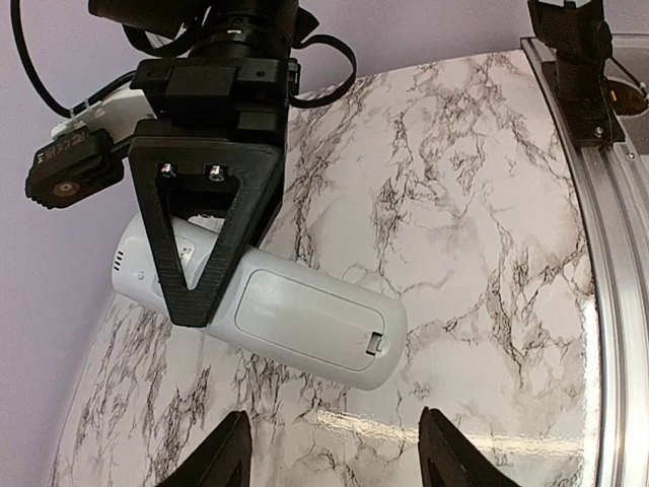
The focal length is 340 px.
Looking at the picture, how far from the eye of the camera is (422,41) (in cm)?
53.9

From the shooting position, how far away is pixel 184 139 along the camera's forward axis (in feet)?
0.409

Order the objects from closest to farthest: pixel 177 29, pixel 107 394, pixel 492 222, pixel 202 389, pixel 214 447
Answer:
pixel 214 447 < pixel 177 29 < pixel 492 222 < pixel 202 389 < pixel 107 394

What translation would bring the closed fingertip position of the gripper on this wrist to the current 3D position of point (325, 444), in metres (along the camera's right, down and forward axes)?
(-0.006, 0.111, 0.165)

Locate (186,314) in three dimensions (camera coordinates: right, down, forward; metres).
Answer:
(-0.058, 0.025, 0.128)

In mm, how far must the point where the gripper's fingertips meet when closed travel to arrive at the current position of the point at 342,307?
57

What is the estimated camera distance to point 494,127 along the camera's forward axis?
0.378 metres

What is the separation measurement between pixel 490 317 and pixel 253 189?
0.224m

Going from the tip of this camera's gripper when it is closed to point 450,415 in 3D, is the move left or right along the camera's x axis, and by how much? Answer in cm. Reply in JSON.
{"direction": "right", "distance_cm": 9.1}

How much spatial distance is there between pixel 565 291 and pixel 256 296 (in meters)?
0.249

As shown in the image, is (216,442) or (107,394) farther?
(107,394)

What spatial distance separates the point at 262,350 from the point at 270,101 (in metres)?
0.103

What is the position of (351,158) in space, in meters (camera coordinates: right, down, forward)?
(0.029, -0.126, 0.459)

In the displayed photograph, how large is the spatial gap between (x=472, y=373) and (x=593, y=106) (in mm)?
342

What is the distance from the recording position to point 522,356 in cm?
22.9

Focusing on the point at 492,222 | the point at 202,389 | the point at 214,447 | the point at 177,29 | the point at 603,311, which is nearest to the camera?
the point at 214,447

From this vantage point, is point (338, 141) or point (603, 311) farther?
point (338, 141)

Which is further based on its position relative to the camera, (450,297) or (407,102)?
(407,102)

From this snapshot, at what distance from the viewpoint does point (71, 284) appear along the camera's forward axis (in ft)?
1.651

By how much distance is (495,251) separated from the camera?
29.1 cm

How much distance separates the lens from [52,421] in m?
0.426

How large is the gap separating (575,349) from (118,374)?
561 mm

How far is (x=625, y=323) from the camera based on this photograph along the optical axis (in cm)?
19.8

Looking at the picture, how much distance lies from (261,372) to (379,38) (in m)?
0.594

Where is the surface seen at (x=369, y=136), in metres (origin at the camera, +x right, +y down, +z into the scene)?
(0.056, -0.164, 0.472)

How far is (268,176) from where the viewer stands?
0.423ft

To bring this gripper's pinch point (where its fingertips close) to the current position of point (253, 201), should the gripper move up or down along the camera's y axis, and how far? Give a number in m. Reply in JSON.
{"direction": "up", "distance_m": 0.072}
